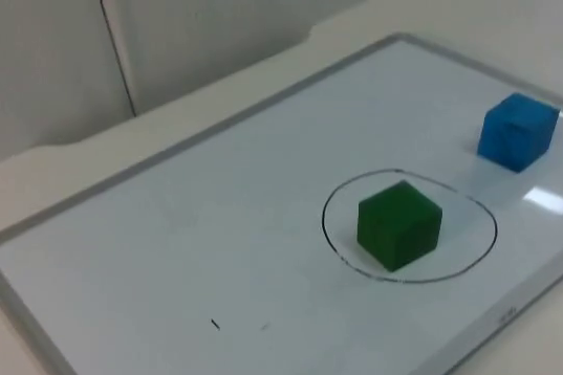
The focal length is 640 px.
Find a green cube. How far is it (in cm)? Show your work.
Location: (398, 224)
Edge pixels: (361, 245), (437, 205)
Size in pixels = √((437 - 361)² + (245 - 205)²) = 86 px
Actual size ≈ 7.3 cm
Distance from the camera = focal length × actual size / size in pixels = 640 × 7.3 / 86 = 54.3 cm
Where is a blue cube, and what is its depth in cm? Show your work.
Location: (516, 130)
Edge pixels: (503, 166), (530, 98)
Size in pixels = √((530 - 503)² + (166 - 98)²) = 73 px
Actual size ≈ 6.8 cm
Distance from the camera = focal length × actual size / size in pixels = 640 × 6.8 / 73 = 59.6 cm
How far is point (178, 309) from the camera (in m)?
0.537
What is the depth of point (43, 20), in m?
0.679
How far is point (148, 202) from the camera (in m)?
0.641
